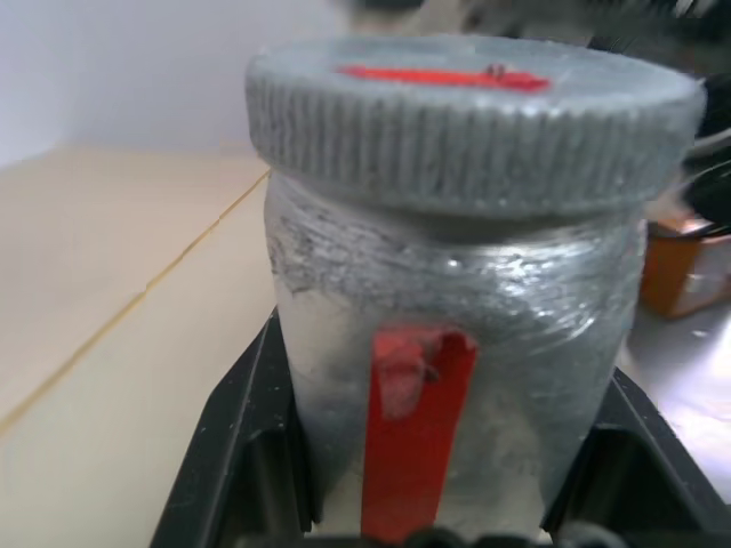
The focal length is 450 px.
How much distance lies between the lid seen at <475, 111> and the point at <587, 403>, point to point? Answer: 0.040 meters
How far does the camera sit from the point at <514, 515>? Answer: 0.062 meters
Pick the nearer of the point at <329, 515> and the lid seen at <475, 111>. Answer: the lid seen at <475, 111>
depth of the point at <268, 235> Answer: 0.058 meters
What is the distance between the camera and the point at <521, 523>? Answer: 0.064 meters
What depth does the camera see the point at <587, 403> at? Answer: 0.058 meters
